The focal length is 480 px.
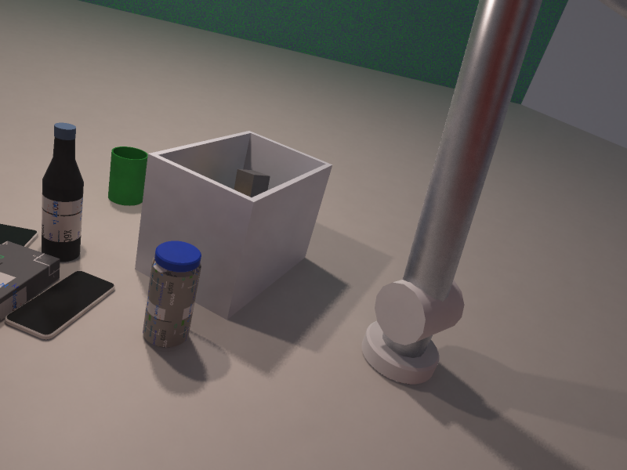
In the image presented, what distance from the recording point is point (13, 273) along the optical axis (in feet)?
2.305

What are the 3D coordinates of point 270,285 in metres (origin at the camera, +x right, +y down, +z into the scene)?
(-0.084, 0.097, 0.921)

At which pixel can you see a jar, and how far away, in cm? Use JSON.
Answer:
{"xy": [172, 293], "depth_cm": 65.5}

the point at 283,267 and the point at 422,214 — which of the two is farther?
the point at 283,267

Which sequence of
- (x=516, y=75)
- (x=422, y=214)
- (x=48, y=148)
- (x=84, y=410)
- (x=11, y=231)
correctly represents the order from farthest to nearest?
(x=48, y=148) > (x=11, y=231) > (x=422, y=214) > (x=516, y=75) > (x=84, y=410)

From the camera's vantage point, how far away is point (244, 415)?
0.635 meters

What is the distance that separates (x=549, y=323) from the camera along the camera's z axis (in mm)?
1081

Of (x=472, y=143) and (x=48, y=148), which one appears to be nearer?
(x=472, y=143)

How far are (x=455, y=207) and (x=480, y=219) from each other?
3.197 ft

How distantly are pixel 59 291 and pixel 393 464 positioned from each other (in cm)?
55.2

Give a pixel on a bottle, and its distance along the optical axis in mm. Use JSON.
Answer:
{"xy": [62, 198], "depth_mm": 763}

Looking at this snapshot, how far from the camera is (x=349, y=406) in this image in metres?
0.698

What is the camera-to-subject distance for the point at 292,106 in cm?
233.9

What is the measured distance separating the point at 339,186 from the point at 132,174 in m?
0.682

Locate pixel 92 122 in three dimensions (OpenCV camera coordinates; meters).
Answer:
(-0.662, -0.338, 1.439)

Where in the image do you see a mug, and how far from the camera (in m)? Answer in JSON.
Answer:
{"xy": [127, 175], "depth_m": 1.015}

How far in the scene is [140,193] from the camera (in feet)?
3.469

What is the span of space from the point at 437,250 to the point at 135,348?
460 millimetres

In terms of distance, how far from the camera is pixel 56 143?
0.738m

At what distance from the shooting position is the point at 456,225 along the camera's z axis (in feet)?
2.263

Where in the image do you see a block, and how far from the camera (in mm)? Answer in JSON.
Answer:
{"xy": [251, 182], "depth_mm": 874}
